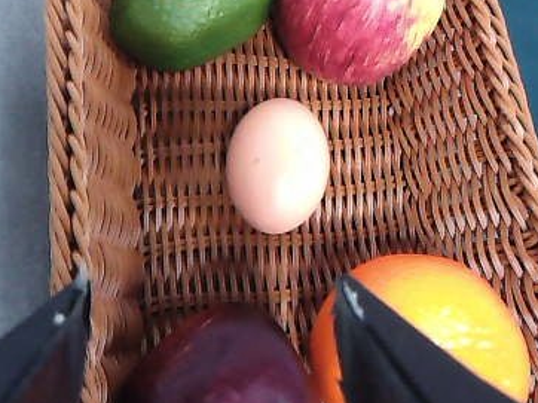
Let's figure out how wide the egg at [278, 150] is. Answer in inches.
Answer: 1.7 inches
